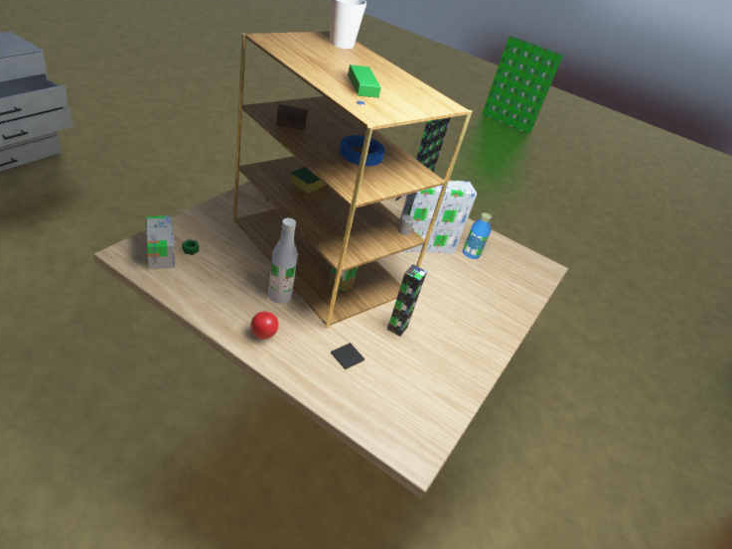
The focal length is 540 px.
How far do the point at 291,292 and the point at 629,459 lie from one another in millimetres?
1483

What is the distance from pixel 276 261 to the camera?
1282 mm

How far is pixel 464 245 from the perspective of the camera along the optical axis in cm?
168.7

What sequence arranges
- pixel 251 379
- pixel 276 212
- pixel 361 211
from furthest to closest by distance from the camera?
pixel 251 379 > pixel 276 212 > pixel 361 211

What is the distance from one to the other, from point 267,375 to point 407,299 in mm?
367

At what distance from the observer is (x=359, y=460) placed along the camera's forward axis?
1.798 meters

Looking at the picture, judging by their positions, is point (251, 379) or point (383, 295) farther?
point (251, 379)

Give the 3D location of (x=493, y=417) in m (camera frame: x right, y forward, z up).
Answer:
(0.479, 2.048, -0.538)

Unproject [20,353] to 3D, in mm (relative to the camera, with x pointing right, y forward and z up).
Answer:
(-1190, 1851, -273)

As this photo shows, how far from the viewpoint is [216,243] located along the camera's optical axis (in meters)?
1.492

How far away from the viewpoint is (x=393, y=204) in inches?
72.24

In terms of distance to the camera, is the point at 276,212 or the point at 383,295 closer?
the point at 383,295

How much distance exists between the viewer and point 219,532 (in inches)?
60.41

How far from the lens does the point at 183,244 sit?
1.431 m

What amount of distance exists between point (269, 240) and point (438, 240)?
1.642 ft

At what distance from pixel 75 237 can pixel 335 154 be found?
1.619 metres

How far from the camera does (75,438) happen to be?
166.1 cm

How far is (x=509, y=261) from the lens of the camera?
170.6 cm

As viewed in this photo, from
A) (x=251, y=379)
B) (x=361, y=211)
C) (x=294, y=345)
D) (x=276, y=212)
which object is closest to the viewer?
(x=294, y=345)

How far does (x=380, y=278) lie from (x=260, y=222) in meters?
0.398

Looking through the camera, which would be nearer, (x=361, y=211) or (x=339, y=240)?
(x=339, y=240)

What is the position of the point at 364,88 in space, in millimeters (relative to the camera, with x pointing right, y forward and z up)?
(-4, 1093, 374)

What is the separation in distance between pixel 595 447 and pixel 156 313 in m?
1.750
